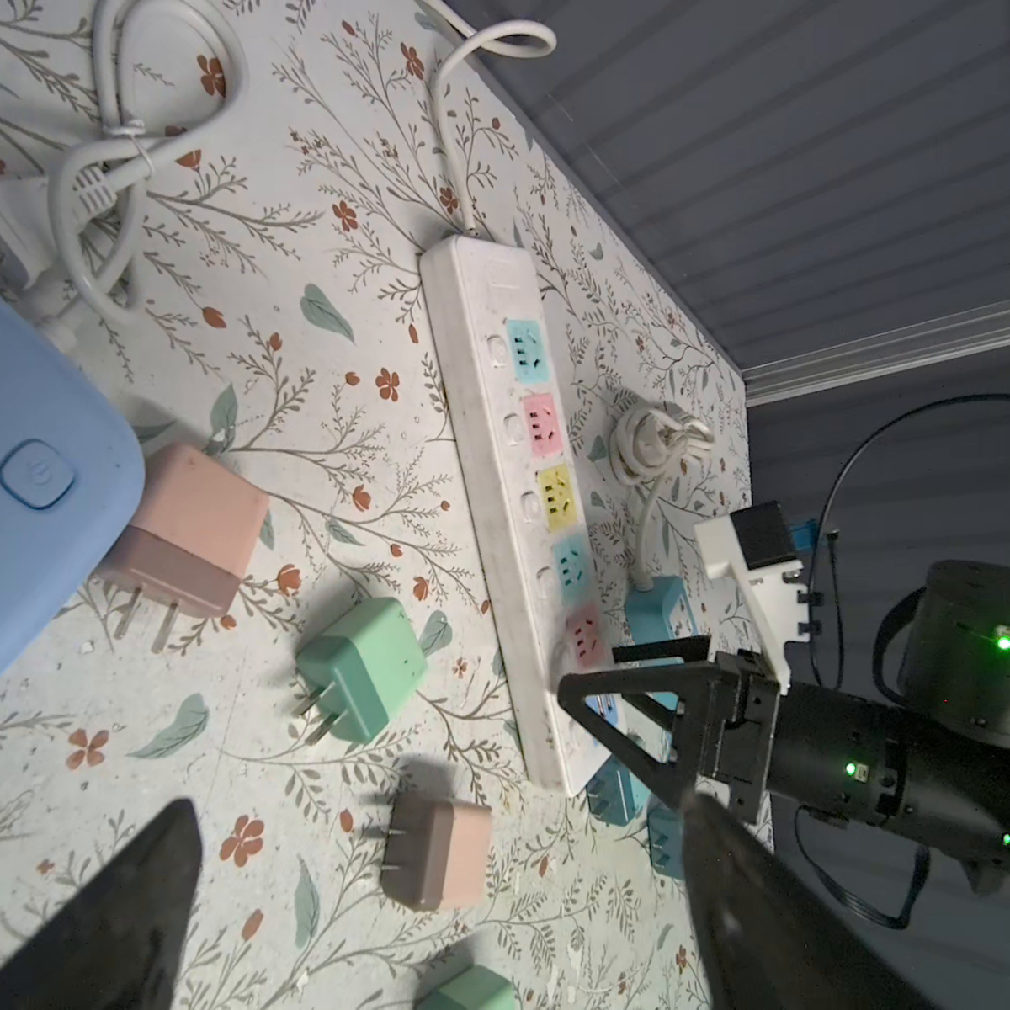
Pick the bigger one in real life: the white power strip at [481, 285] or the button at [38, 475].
the white power strip
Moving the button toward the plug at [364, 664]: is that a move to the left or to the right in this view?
right
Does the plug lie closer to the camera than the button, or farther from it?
farther
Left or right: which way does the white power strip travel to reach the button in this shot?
left
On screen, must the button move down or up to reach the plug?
down
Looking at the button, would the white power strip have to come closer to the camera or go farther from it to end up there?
closer
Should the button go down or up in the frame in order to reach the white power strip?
up
